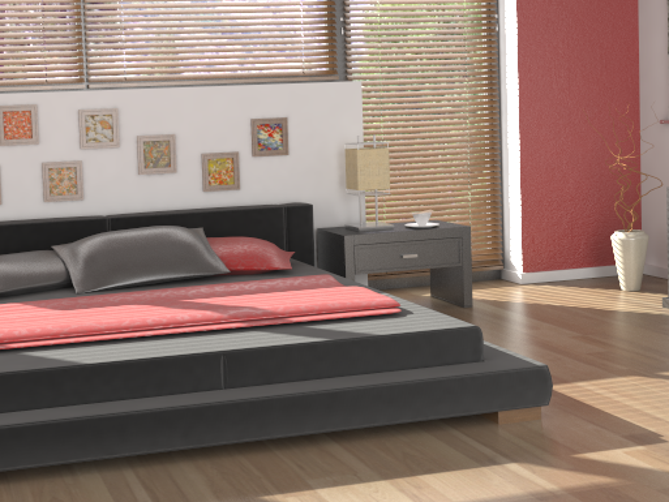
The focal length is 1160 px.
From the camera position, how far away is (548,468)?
3500 millimetres

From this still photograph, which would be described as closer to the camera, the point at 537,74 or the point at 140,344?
the point at 140,344

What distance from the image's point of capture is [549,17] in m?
6.73

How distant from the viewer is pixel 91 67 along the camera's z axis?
5995 mm

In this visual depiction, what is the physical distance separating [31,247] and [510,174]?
9.38 feet

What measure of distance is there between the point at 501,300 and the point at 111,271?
2268mm

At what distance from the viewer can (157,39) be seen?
6.10 metres

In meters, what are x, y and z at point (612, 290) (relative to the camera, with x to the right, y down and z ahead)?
(1.52, 0.21, 6.56)

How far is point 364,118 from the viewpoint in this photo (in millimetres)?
6645

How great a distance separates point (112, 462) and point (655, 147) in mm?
4351

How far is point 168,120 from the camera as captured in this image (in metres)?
5.90

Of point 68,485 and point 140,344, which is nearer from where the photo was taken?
point 68,485

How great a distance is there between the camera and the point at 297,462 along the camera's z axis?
141 inches

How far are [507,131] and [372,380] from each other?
3.35 meters

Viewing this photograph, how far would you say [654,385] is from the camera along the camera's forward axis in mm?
4454

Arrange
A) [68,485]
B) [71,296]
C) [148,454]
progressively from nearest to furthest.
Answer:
[68,485], [148,454], [71,296]

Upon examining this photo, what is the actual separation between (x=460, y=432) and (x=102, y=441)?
46.7 inches

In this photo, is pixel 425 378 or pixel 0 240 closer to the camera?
pixel 425 378

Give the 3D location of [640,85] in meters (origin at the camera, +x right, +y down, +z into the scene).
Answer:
(1.80, -0.98, 6.97)

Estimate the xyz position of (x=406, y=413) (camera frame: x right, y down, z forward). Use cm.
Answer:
(23, 52, 381)

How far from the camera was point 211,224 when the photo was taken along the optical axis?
5848 millimetres

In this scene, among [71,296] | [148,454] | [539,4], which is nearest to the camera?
[148,454]

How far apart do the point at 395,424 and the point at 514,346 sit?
1.33m
